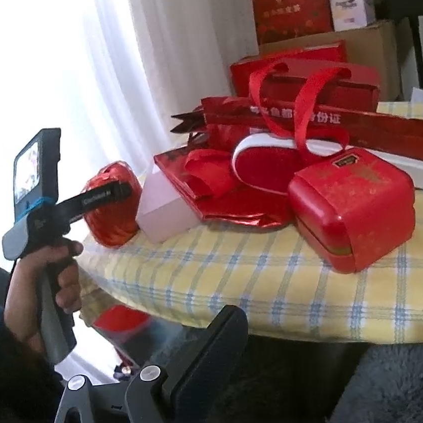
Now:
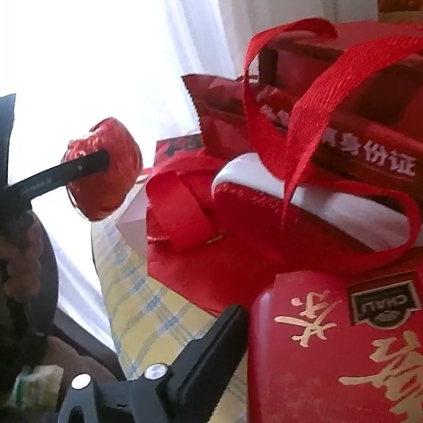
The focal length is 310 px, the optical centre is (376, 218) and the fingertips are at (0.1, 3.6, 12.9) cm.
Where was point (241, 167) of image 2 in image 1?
[252, 141]
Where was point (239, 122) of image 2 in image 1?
[240, 121]
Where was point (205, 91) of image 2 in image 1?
[218, 106]
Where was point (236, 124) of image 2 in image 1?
[236, 123]
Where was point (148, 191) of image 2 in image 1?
[189, 169]
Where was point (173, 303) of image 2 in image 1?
[205, 247]
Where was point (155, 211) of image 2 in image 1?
[200, 177]
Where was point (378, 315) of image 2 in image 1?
[346, 163]
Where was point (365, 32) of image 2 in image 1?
[303, 65]
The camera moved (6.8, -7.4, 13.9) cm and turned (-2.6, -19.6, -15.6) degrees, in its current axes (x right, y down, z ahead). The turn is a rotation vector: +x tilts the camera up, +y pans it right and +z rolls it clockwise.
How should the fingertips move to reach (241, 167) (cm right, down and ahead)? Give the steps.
Match in image 1: (252, 141)
Lens distortion: noticeable, but triangulation still works here
With the camera's turn undone = (252, 141) rotated by (2.6, 19.6, 15.6) degrees = (387, 116)
Disparity in x = 387 - 241 = 146 px
Pixels from centre = 387 - 376 = 11 px
Depth = (focal length × move right - pixels from centre × move ahead) / disparity = (310 × 6.8 - 11 × 13.9) / 146 = (2108 - 152.9) / 146 = 1955.1 / 146 = 13.4 cm
Right of the camera ≈ -6.3 cm
Down from the camera ≈ -2.4 cm
From the fingertips = (right, down, depth) - fingertips = (-6.3, -2.4, 13.4) - (0.1, 3.6, 12.9) = (-6.4, -6.0, 0.5) cm
Would the fingertips close on that exact spot? no
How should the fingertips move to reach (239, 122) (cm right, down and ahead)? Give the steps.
Match in image 1: (240, 121)
Lens distortion: noticeable, but triangulation still works here
With the camera's turn undone = (240, 121) rotated by (2.6, 19.6, 15.6) degrees = (382, 95)
Disparity in x = 382 - 239 = 143 px
Pixels from centre = 382 - 376 = 6 px
Depth = (focal length × move right - pixels from centre × move ahead) / disparity = (310 × 6.8 - 6 × 13.9) / 143 = (2108 - 83.4) / 143 = 2024.6 / 143 = 14.2 cm
Right of the camera ≈ -7.0 cm
Down from the camera ≈ -4.9 cm
From the fingertips = (right, down, depth) - fingertips = (-7.0, -4.9, 14.2) - (0.1, 3.6, 12.9) = (-7.1, -8.5, 1.3) cm
Would the fingertips close on that exact spot? no
